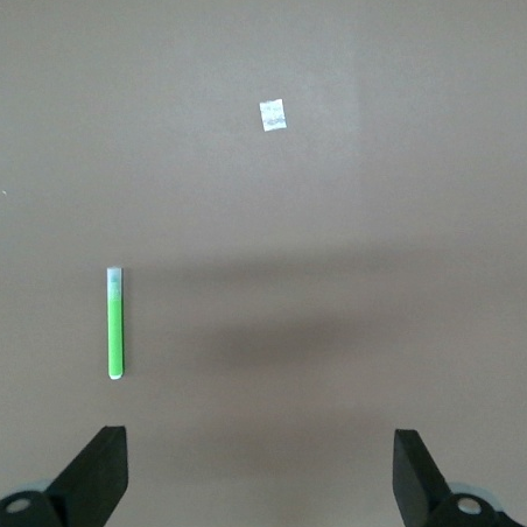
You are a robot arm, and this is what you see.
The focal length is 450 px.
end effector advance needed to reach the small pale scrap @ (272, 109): 332 mm
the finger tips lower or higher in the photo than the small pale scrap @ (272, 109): lower
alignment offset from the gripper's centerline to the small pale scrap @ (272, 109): 10 mm left, 203 mm up
